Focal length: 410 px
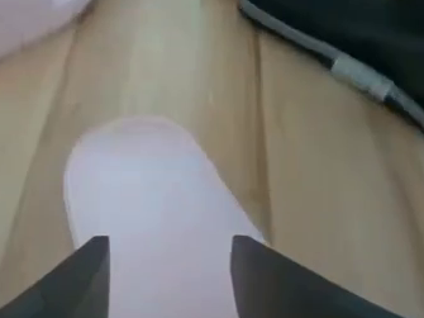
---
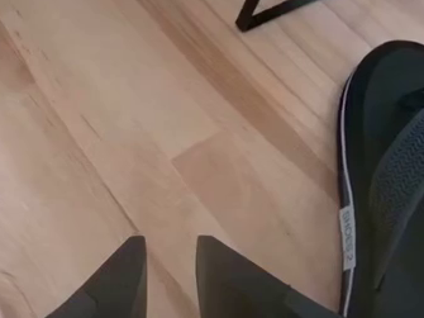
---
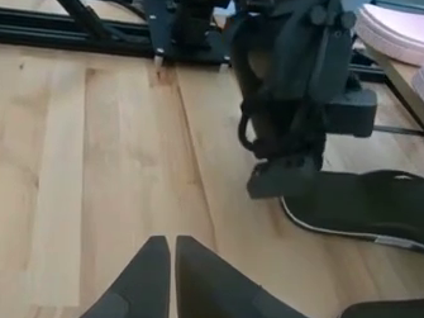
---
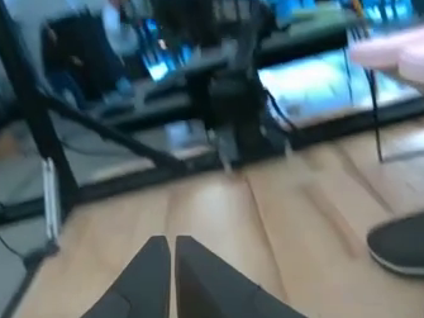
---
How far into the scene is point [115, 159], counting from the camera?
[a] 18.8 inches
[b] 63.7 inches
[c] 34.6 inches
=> [c] 34.6 inches
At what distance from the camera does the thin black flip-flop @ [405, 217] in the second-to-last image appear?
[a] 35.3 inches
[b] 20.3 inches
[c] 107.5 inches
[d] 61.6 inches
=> [b] 20.3 inches
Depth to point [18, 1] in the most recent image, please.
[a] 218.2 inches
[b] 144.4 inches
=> [b] 144.4 inches
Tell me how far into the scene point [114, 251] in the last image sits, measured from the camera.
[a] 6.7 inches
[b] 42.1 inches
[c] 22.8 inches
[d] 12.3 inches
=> [c] 22.8 inches
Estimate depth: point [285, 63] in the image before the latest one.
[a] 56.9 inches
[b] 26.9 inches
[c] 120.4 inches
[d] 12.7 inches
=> [d] 12.7 inches
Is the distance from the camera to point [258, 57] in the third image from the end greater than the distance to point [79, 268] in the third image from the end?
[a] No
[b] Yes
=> [b] Yes
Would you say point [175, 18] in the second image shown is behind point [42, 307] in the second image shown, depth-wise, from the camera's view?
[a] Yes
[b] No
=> [a] Yes
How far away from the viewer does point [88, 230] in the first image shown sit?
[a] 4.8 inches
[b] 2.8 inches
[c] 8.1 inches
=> [c] 8.1 inches
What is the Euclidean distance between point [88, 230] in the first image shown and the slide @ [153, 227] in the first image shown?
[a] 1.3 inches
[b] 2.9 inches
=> [a] 1.3 inches
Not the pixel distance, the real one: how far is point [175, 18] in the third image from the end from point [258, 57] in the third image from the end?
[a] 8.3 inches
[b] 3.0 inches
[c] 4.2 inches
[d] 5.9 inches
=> [b] 3.0 inches
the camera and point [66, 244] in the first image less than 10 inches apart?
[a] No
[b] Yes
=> [b] Yes
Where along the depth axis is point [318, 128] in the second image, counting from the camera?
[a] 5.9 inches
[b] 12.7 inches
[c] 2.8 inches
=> [b] 12.7 inches
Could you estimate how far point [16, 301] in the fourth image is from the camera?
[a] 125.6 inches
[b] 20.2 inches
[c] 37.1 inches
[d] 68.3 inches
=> [b] 20.2 inches
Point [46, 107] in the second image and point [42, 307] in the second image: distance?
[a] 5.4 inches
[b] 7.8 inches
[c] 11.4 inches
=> [a] 5.4 inches
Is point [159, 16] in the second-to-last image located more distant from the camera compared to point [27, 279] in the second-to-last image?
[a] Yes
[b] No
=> [a] Yes
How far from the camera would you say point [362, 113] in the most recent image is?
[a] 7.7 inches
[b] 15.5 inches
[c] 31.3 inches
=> [c] 31.3 inches
